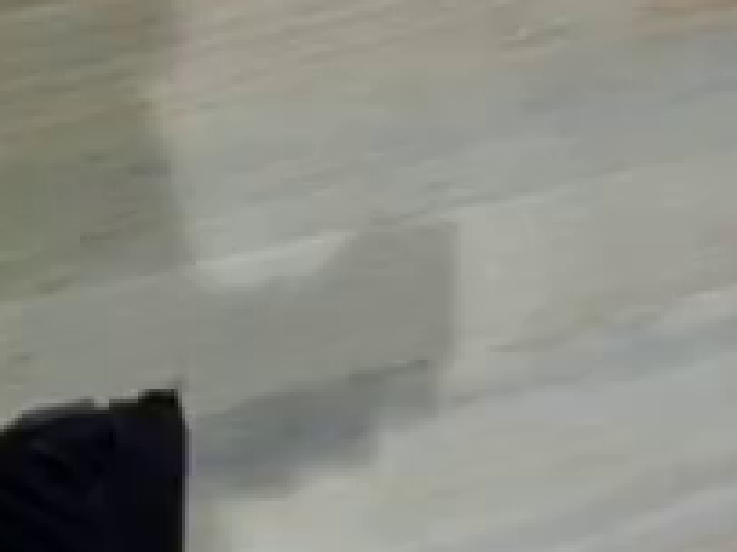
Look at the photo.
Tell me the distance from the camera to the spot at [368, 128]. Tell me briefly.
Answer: Roughly 415 millimeters.
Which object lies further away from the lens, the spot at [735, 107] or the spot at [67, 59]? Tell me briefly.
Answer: The spot at [735, 107], I'd say.
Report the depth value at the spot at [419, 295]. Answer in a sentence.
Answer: It's 428 millimeters away.
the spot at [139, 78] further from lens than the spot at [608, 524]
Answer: No.
